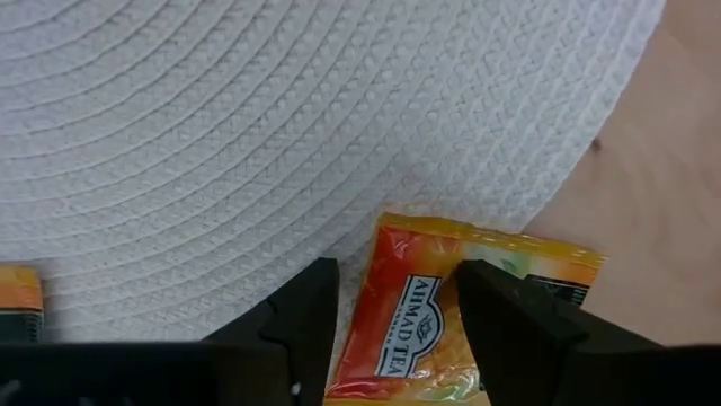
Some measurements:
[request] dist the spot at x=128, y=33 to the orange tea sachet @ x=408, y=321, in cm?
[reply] 9.3 cm
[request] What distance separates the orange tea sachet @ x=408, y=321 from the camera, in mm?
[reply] 101 mm
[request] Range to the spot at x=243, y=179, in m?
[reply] 0.082 m
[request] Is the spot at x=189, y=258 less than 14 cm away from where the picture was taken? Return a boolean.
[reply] true
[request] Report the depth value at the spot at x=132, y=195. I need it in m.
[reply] 0.079 m
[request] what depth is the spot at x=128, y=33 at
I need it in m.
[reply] 0.069 m
